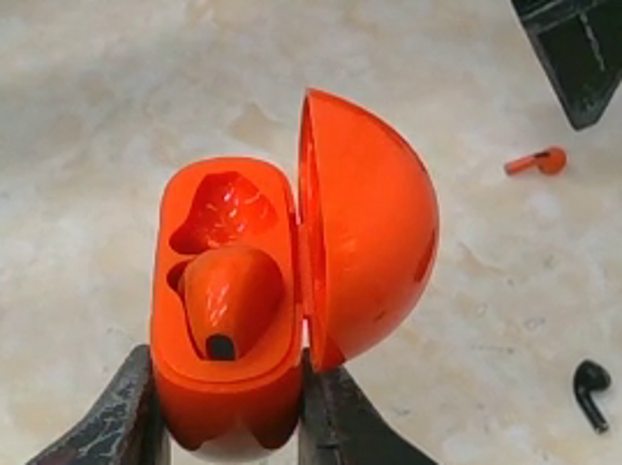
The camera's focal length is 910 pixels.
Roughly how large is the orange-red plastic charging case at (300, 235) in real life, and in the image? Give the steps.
Physical size ≈ 4.6 cm
Endpoints: (155, 384), (398, 136)
Size in pixels = √((398 - 155)² + (384 - 136)²) = 347 px
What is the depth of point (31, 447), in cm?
39.5
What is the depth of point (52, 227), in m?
0.472
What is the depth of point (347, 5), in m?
0.580
